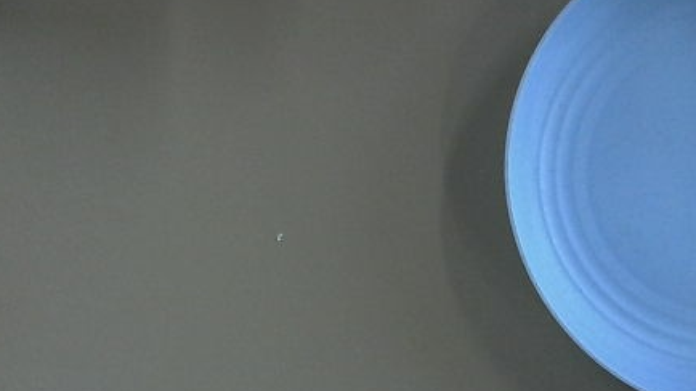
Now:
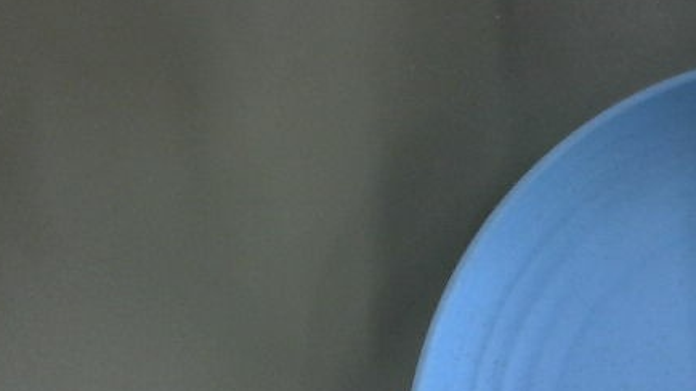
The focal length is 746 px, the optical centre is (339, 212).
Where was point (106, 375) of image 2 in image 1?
[329, 96]
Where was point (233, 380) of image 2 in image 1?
[403, 105]
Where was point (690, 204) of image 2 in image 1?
[689, 22]
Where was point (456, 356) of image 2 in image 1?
[539, 93]
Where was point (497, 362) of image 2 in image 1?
[562, 105]
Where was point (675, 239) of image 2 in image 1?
[678, 43]
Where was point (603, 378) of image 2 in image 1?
[626, 122]
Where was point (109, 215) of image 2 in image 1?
[338, 3]
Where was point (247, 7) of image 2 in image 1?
out of view
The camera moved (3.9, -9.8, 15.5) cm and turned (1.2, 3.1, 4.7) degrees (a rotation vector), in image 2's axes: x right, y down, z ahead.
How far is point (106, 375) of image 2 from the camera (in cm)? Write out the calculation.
In image 1: (329, 96)
Lens distortion: small
Without the rotation = (329, 96) rotated by (-1.2, -3.1, -4.7) degrees = (280, 115)
Disparity in y = 115 - 375 = -260 px
Pixels from centre = 115 - 212 = -97 px
Depth = (focal length * move down - pixels from centre * move ahead) / disparity = (746 * (-9.8) - (-97) * 15.5) / (-260) = (-7310.8 - (-1503.5)) / (-260) = -5807.3 / (-260) = 22.3 cm
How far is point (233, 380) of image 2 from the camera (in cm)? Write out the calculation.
In image 1: (403, 105)
Lens distortion: small
Without the rotation = (403, 105) rotated by (-1.2, -3.1, -4.7) degrees = (354, 118)
Disparity in y = 118 - 380 = -262 px
Pixels from centre = 118 - 212 = -94 px
Depth = (focal length * move down - pixels from centre * move ahead) / disparity = (746 * (-9.8) - (-94) * 15.5) / (-262) = (-7310.8 - (-1457)) / (-262) = -5853.8 / (-262) = 22.3 cm
